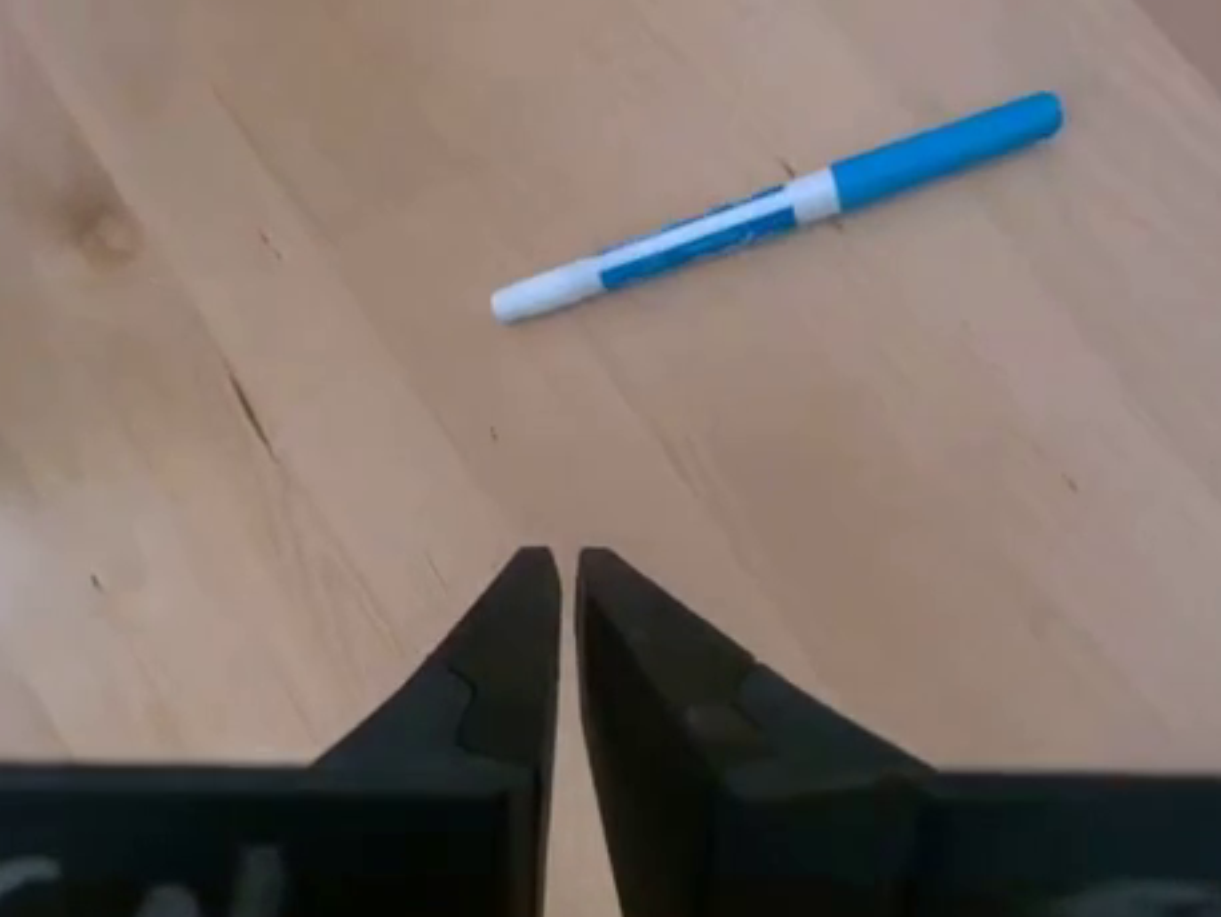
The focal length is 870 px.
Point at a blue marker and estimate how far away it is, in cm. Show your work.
Pixel: (955, 147)
Edges: (494, 313), (1058, 109)
Span in pixels = sqrt((1058 - 494)**2 + (313 - 109)**2) = 600 px
True span ~ 13.7 cm
Distance = focal length * true span / span in pixels = 870 * 13.7 / 600 = 19.9 cm
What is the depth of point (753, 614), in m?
0.223
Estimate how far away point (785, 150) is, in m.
0.213
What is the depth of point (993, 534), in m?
0.202
